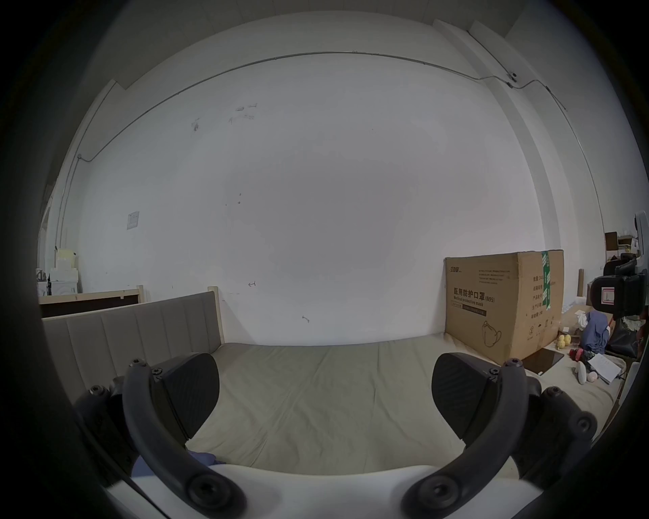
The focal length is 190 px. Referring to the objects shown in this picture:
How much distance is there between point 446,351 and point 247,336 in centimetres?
119.1

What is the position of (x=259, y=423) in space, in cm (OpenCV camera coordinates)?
(-20.0, 50.1, 42.3)

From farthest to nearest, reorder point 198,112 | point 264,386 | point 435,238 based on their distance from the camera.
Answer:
point 198,112 > point 435,238 > point 264,386

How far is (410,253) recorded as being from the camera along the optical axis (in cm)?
112.2

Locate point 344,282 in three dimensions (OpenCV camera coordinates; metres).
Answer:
(0.117, 0.136, 1.130)

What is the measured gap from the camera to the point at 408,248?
112.4 centimetres

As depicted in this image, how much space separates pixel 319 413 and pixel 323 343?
2.073 feet

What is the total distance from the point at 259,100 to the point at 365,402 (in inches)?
82.65

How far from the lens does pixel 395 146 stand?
1146mm

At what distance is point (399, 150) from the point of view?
1145mm

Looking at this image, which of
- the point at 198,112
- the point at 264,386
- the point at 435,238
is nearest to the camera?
the point at 264,386

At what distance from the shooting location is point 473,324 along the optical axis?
785mm

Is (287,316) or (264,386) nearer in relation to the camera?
(264,386)

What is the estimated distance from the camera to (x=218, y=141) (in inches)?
47.16

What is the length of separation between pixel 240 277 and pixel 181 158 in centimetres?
122.4

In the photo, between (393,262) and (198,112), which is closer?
(393,262)

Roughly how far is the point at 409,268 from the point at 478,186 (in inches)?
35.95

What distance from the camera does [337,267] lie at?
1135mm

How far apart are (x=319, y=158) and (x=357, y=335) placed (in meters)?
1.164

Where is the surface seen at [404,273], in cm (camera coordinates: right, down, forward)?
(49.2, 8.1, 112.0)

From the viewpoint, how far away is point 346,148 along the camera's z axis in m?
1.160

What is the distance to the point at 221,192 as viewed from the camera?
1.178 meters
